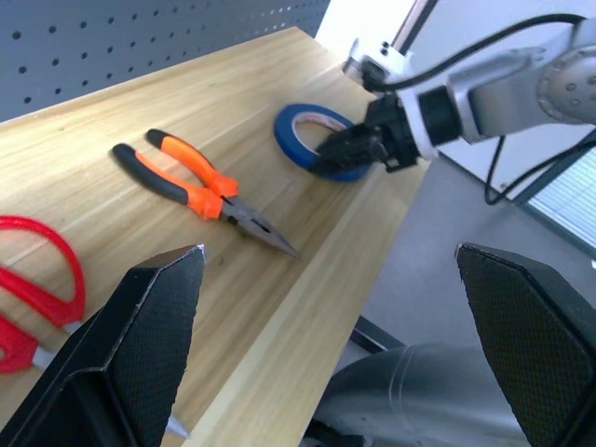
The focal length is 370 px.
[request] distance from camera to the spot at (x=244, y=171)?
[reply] 13.0 inches
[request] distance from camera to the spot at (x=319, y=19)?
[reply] 26.5 inches
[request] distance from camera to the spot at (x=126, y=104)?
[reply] 12.7 inches
